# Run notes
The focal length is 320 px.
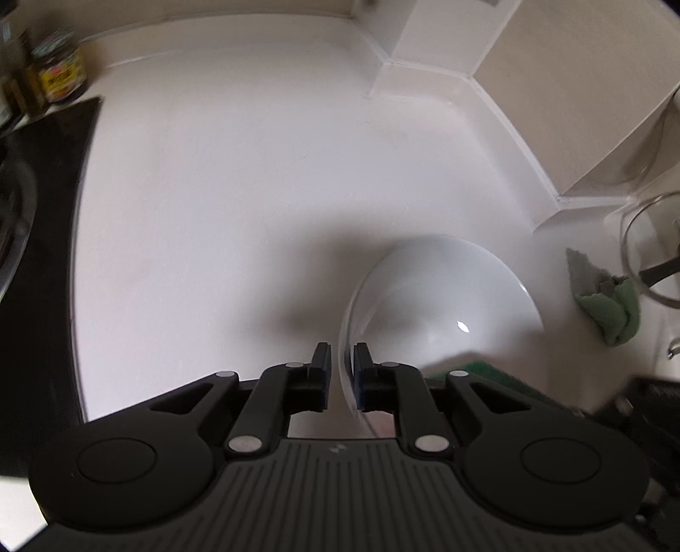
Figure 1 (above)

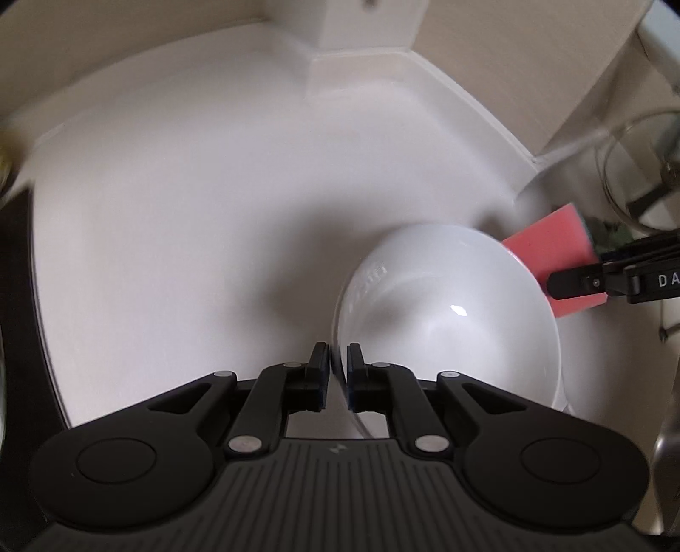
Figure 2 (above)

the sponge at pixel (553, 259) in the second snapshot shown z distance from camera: 19.3 centimetres
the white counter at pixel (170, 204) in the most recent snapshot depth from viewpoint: 24.1 centimetres
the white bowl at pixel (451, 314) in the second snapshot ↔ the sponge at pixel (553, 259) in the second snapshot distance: 9.4 centimetres
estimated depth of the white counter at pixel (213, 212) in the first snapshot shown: 24.5 centimetres
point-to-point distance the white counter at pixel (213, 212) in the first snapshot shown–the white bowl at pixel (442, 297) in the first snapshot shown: 19.1 centimetres
